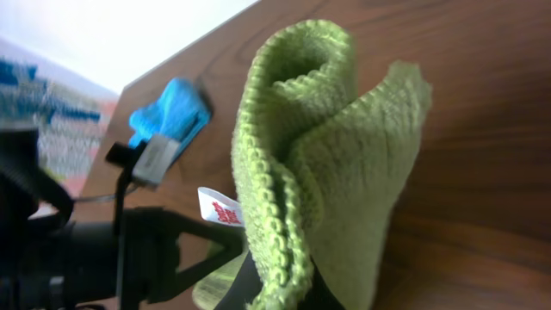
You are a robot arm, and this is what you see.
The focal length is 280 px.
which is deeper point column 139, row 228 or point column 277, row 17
point column 277, row 17
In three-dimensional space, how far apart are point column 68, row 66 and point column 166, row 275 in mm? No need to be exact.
1049 millimeters
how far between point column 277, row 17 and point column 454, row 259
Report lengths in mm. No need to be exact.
346 millimeters
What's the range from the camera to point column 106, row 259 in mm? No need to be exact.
187 millimeters
